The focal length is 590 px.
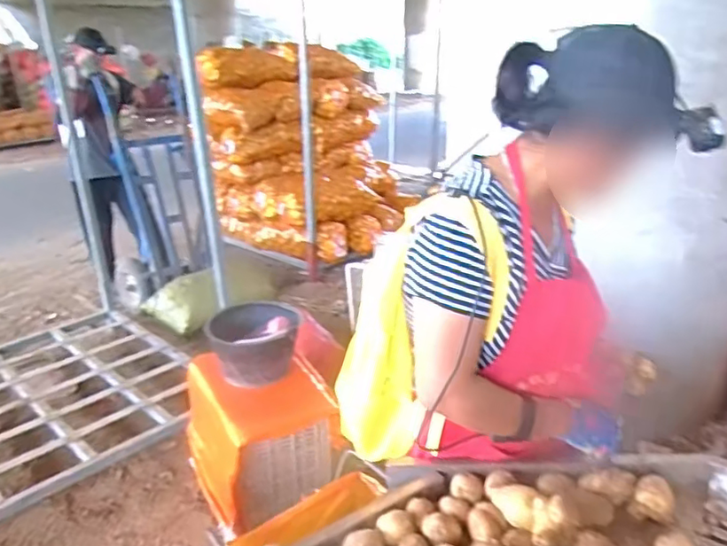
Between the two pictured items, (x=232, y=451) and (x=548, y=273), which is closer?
(x=548, y=273)

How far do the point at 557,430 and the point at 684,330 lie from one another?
1.719 meters

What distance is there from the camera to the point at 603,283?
2451 mm

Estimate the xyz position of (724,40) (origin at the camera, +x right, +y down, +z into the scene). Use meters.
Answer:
(1.213, -0.782, 1.994)

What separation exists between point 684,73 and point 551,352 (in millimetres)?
1583

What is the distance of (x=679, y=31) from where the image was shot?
2.034m

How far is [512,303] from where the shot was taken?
944mm

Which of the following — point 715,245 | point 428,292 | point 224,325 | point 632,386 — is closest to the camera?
point 428,292

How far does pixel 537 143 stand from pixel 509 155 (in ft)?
0.185

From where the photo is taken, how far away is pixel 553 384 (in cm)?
103.9

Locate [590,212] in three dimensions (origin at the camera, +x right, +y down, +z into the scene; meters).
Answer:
(0.884, -0.236, 2.307)

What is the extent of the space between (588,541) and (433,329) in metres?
0.392

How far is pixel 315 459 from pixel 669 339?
159.2 cm

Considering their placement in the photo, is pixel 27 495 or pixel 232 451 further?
pixel 27 495

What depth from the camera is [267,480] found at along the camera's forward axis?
186.7 cm

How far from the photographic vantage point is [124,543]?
6.495ft

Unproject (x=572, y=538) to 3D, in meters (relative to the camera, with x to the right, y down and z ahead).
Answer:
(0.317, 0.403, 0.900)

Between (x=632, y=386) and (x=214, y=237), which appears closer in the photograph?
(x=632, y=386)

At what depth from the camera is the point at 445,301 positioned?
0.895m

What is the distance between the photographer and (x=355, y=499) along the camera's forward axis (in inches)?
48.33

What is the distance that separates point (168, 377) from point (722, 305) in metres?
2.420

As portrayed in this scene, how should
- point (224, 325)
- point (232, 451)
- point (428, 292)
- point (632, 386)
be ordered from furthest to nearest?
point (224, 325)
point (232, 451)
point (632, 386)
point (428, 292)

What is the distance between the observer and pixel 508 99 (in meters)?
0.930
